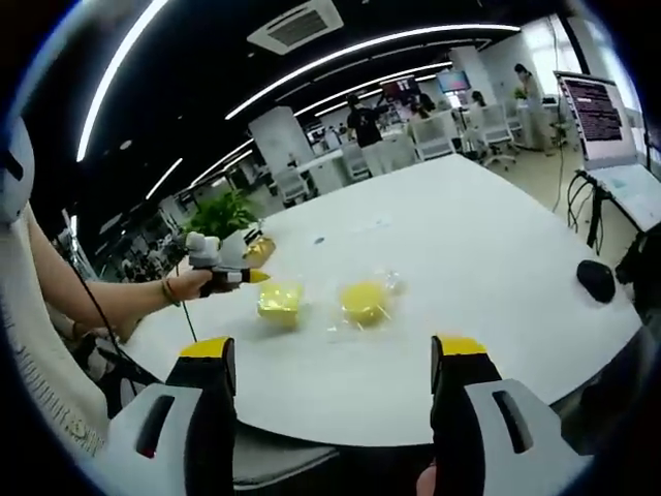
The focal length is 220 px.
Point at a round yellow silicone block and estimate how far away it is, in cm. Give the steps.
Pixel: (364, 299)
Endpoints: (343, 309), (386, 298)
Span in pixels = sqrt((386 - 343)**2 + (309 - 298)**2) = 44 px
Real span ~ 7.8 cm
Depth = focal length * real span / span in pixels = 220 * 7.8 / 44 = 39.0 cm
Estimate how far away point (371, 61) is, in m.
4.162
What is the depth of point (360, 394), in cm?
26.1
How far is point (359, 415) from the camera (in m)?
0.230
